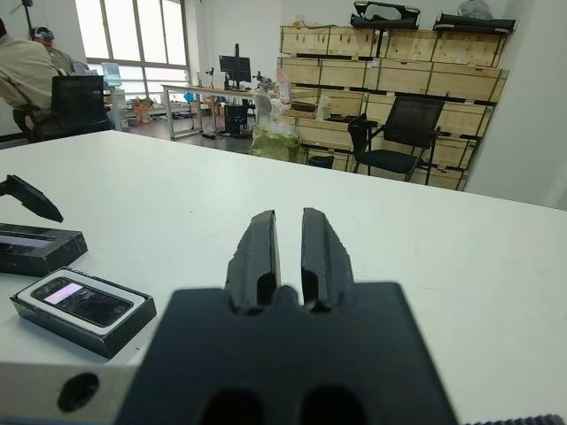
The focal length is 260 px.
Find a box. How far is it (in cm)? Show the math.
Pixel: (107, 329)
Opposite edges: (68, 339), (96, 278)
Size in the image = sqrt((96 - 68)^2 + (339 - 278)^2) = 67 px
Physical size ≈ 5.4 cm
Distance from the camera = focal length * physical size / size in the image = 260 * 5.4 / 67 = 21.0 cm
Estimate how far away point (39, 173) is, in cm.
51.7
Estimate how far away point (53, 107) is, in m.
1.801
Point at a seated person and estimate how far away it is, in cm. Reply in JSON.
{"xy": [27, 76], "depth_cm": 176.3}
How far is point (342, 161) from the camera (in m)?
2.674
